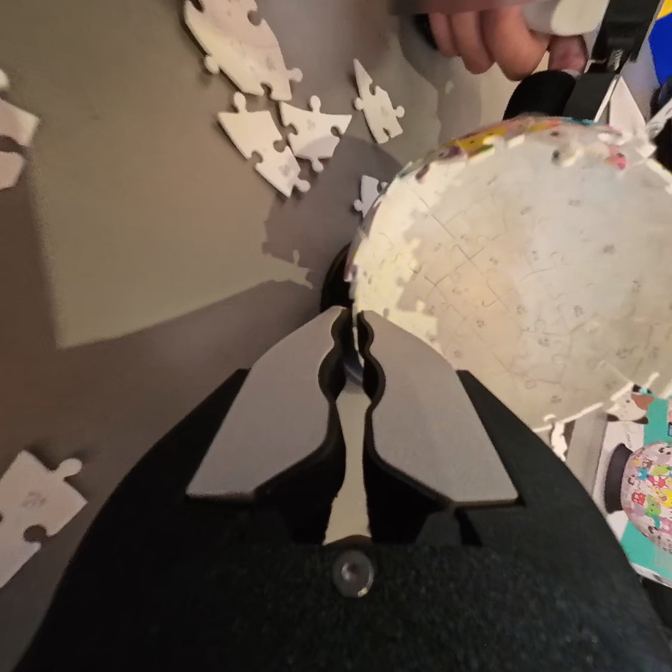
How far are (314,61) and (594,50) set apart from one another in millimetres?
148

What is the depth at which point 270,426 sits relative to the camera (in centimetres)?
7.8

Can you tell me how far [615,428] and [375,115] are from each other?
0.443m

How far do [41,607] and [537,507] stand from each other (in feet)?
0.492

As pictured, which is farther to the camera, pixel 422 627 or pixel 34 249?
pixel 34 249

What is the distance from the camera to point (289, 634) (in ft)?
0.141

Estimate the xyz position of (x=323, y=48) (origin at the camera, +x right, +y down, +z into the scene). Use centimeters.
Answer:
(-0.5, -14.6, 17.4)

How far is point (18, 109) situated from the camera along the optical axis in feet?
0.360

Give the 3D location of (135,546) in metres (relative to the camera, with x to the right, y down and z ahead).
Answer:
(-0.033, 0.035, 0.057)

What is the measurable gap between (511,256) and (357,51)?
144 millimetres

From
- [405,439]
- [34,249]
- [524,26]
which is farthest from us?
[524,26]

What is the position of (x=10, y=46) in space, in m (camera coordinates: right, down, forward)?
(-0.099, -0.088, 0.111)

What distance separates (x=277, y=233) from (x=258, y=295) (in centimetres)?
3.1

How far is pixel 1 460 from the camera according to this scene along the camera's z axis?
108mm

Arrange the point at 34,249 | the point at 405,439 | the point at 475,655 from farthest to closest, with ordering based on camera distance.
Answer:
the point at 34,249 → the point at 405,439 → the point at 475,655

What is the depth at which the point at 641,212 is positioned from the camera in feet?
0.358

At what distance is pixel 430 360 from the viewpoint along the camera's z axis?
0.097 m

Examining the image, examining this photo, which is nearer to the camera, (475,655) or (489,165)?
(475,655)

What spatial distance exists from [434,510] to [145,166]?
0.482 ft

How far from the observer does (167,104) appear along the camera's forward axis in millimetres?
134

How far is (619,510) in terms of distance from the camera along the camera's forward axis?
340 millimetres

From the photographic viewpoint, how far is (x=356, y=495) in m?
0.182

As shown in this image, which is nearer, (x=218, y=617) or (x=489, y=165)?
(x=218, y=617)
